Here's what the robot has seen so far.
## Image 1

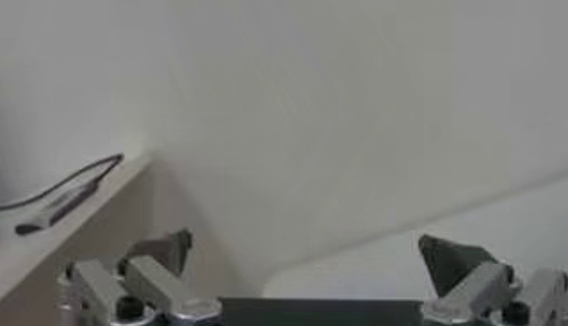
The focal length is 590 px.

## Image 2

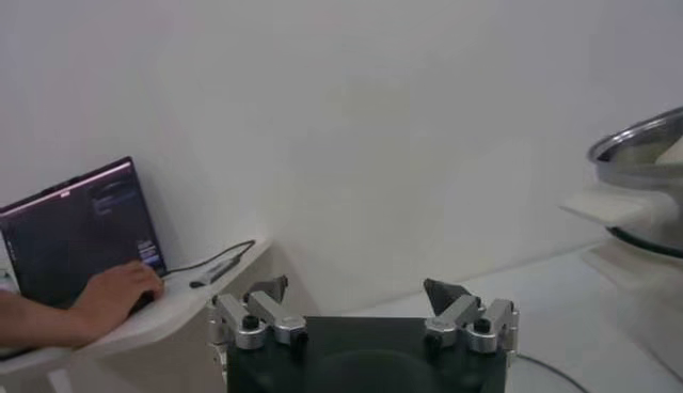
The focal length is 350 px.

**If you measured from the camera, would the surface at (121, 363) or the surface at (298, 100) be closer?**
The surface at (298, 100)

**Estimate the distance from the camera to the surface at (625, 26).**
0.555 m

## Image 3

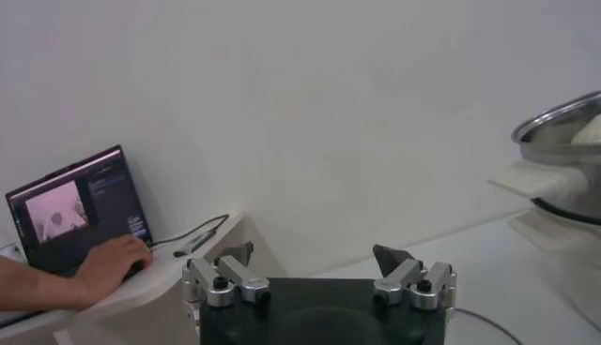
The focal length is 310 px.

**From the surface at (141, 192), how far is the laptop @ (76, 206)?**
0.165 m

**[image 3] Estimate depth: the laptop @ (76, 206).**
0.757 m

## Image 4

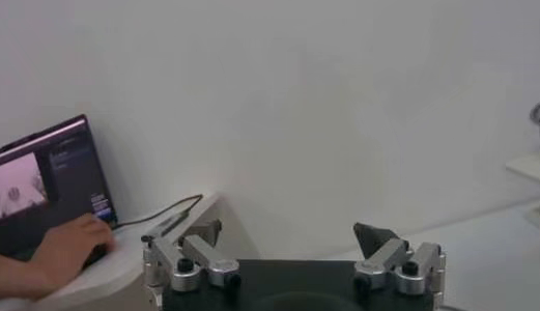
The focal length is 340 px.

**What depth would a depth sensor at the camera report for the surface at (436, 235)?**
0.615 m

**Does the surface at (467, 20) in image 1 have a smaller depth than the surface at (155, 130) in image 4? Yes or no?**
Yes

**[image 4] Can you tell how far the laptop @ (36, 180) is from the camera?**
0.767 m

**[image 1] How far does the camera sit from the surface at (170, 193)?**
0.737 m

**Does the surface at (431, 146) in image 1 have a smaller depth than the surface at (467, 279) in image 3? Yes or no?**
No

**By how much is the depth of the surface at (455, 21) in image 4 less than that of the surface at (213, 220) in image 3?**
0.117 m

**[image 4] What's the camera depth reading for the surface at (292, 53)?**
0.636 m

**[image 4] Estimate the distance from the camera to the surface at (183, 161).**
0.725 m

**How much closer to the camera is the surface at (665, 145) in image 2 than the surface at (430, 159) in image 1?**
0.292 m

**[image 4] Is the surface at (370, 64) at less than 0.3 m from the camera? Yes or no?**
No

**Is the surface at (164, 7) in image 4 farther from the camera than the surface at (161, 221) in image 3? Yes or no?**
No

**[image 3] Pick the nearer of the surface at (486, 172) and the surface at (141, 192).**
The surface at (486, 172)

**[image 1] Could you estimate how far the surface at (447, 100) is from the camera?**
0.656 m

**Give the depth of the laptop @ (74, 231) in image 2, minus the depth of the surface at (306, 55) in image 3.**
0.104 m

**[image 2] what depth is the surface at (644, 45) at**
0.556 m

